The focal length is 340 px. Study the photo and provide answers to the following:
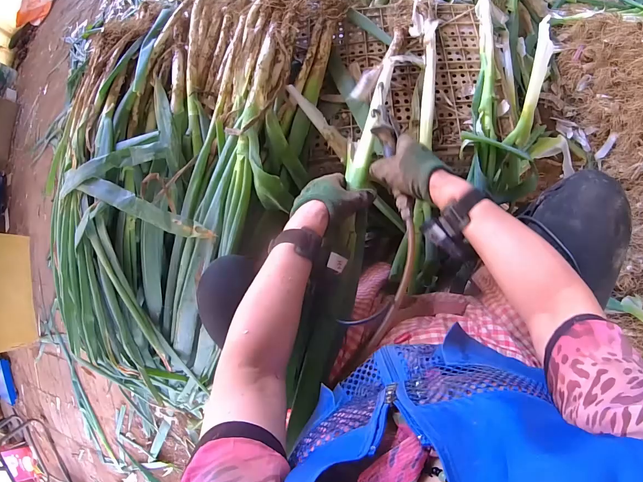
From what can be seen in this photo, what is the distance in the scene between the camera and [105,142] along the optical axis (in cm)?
60.3

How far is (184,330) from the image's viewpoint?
0.624 metres

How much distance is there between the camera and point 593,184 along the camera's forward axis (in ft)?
1.097

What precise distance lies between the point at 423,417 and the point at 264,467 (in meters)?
0.123

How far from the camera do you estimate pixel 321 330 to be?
0.449 metres

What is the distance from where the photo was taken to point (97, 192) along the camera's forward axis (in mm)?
574

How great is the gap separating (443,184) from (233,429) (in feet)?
1.165

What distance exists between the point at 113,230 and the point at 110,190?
0.369 feet

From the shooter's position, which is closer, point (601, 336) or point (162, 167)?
point (601, 336)

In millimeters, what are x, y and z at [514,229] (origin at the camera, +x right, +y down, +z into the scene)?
(215, -13, 336)

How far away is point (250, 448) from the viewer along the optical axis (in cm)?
22.0

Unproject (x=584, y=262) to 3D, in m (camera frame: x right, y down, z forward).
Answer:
(0.327, 0.026, 0.331)

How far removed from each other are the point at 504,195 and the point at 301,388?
1.835ft

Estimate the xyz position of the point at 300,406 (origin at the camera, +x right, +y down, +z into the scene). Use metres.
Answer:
(-0.032, 0.219, 0.413)

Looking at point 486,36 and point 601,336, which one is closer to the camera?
point 601,336

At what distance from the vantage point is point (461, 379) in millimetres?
245

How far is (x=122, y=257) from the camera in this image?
0.647 meters

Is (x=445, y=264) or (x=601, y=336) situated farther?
(x=445, y=264)

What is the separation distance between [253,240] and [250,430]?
0.408 metres

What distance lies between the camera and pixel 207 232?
0.590m

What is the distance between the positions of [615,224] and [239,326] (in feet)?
1.542
